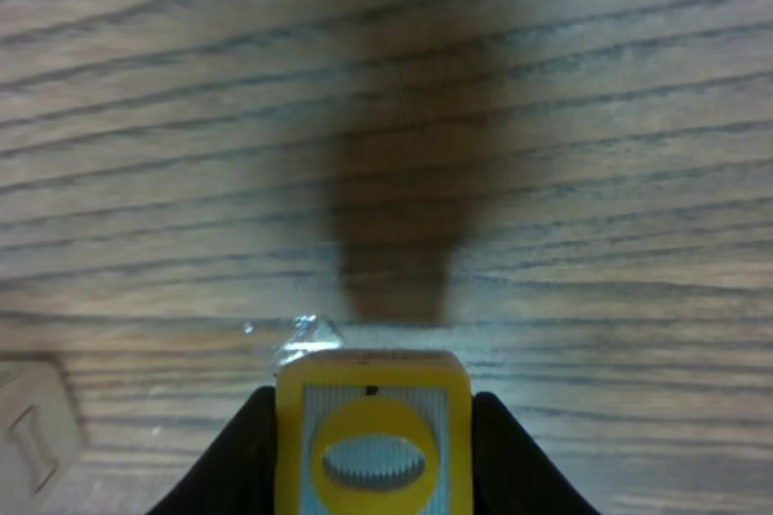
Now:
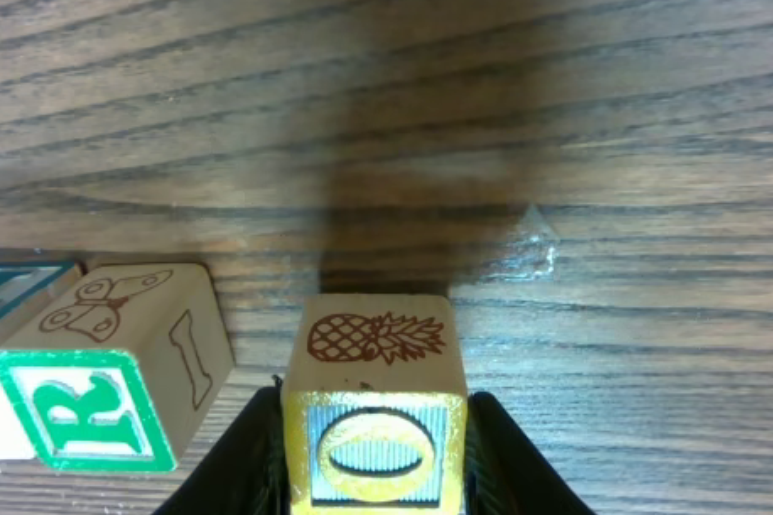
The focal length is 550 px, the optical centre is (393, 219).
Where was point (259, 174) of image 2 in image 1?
[100, 289]
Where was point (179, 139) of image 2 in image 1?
[31, 259]
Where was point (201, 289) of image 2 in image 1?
[50, 384]
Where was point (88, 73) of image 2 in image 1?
out of view
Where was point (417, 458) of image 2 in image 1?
moved
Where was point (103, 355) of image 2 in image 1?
out of view
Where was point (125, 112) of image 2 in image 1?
out of view
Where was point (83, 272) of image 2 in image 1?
out of view
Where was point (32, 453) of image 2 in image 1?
out of view
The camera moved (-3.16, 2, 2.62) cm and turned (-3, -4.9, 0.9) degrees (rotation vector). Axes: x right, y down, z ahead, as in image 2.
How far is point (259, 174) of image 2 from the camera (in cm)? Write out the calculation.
Match in image 1: (100, 289)
Lens distortion: small
Without the rotation = (100, 289) rotated by (3, 4.9, -0.9) degrees = (160, 262)
Disparity in x = 160 - 259 = -99 px
Pixels from centre = 160 - 393 = -233 px
Depth = (focal length × move right - pixels from centre × move ahead) / disparity = (550 × (-3.16) - (-233) × 2.62) / (-99) = (-1738 - (-610.46)) / (-99) = -1127.54 / (-99) = 11.4 cm
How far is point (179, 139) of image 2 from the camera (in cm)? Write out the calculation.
Match in image 1: (31, 259)
Lens distortion: small
Without the rotation = (31, 259) rotated by (3, 4.9, -0.9) degrees = (96, 234)
Disparity in y = 234 - 139 = 95 px
Pixels from centre = 234 - 219 = 15 px
Depth = (focal length × move down - pixels from centre × move ahead) / disparity = (550 × 2 - 15 × 2.62) / 95 = (1100 - 39.3) / 95 = 1060.7 / 95 = 11.2 cm
